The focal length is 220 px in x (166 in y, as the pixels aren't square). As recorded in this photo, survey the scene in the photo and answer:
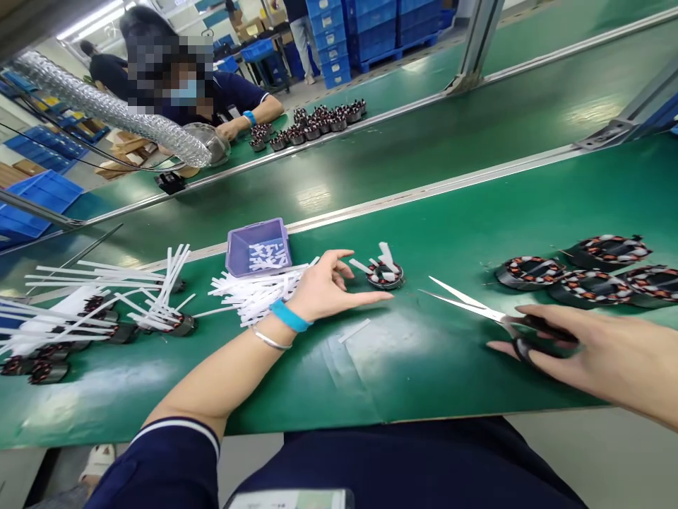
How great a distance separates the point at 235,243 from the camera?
41.6 cm

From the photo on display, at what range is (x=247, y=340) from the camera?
0.257 metres

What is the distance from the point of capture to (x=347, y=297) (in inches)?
11.01

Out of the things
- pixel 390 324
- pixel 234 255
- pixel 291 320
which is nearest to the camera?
pixel 291 320

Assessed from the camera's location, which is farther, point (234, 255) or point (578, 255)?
point (234, 255)

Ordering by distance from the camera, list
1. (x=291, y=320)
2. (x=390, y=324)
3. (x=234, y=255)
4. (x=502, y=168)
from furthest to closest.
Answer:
1. (x=502, y=168)
2. (x=234, y=255)
3. (x=390, y=324)
4. (x=291, y=320)

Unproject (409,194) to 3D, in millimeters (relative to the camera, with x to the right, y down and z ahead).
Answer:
(135, -159, 486)

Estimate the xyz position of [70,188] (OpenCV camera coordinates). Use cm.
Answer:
(-137.7, -45.8, 88.2)

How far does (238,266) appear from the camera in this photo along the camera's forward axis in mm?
401

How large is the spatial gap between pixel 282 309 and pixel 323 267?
8.7cm

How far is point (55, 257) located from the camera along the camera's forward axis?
66.8 centimetres

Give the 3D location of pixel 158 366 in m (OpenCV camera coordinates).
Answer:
(-0.311, 0.260, 0.331)

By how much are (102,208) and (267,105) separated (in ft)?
3.323

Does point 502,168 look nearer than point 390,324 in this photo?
No

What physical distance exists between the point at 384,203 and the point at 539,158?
27.4 centimetres

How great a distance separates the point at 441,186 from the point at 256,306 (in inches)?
17.74

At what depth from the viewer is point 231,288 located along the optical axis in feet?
1.275

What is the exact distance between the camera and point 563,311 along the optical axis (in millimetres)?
250

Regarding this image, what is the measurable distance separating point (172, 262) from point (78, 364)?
1.126ft

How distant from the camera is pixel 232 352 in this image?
0.245m

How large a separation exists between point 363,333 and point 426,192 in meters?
0.366

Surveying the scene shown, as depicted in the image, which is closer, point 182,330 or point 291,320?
point 291,320

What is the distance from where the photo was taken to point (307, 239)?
0.449 metres
